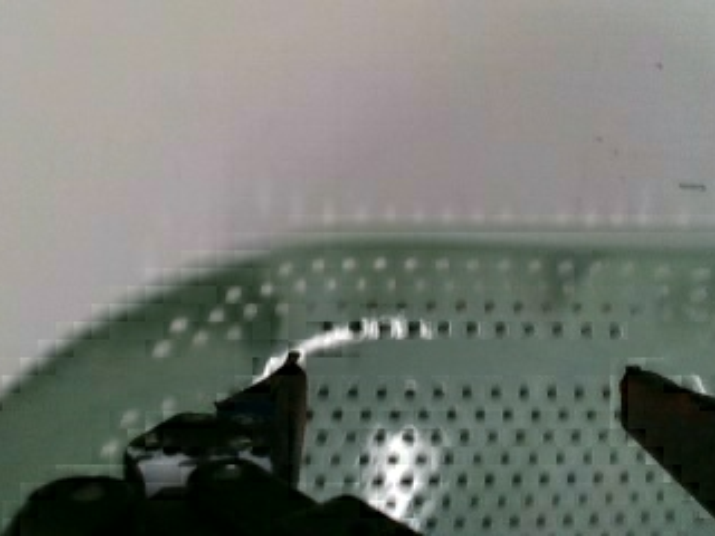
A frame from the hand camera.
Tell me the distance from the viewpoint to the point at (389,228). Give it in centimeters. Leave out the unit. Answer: 20.1
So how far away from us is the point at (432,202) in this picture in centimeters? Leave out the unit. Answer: 20.2
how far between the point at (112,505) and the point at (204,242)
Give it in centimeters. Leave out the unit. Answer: 11.2
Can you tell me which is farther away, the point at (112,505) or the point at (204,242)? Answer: point at (204,242)
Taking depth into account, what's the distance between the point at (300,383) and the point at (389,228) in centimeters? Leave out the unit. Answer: 6.4
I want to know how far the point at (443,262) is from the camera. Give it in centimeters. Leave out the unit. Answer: 20.3
